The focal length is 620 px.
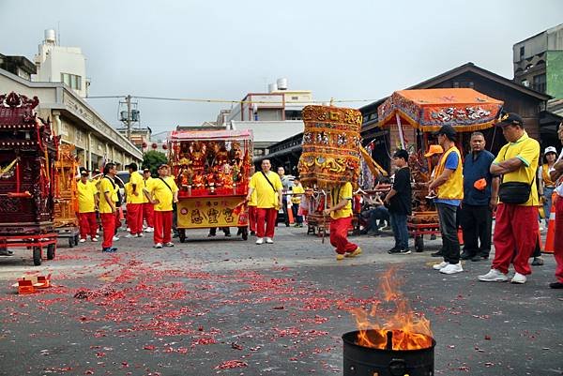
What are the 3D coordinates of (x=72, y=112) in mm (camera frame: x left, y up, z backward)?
(9686, 3526, -28984)

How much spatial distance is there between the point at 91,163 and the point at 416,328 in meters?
36.8

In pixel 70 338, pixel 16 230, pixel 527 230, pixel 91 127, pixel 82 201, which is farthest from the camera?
pixel 91 127

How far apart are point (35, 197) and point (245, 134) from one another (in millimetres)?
6152

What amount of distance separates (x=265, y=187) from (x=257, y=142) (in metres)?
37.6

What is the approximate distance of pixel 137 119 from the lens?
6994cm

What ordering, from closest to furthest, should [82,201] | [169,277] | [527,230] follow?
[527,230]
[169,277]
[82,201]

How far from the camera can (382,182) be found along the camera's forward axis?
580 inches

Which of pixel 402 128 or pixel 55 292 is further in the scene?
pixel 402 128

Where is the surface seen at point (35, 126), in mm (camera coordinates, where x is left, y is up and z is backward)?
(4297, 1080, -10898)

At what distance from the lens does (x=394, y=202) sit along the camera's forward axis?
36.3ft

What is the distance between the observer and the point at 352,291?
24.2 ft

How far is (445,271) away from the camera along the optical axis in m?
8.59

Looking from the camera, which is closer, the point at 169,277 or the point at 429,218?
the point at 169,277

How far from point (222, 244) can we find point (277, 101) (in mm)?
55800

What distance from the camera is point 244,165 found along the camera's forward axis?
15.9 m

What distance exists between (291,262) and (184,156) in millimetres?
6082

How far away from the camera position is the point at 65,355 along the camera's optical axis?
15.7 feet

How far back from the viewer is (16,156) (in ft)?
36.1

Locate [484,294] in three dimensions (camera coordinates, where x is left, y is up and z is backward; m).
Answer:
(-2.27, -1.19, -6.97)

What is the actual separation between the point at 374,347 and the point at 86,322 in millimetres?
3700

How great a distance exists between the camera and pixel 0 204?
1089 centimetres

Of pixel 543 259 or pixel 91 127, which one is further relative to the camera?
pixel 91 127
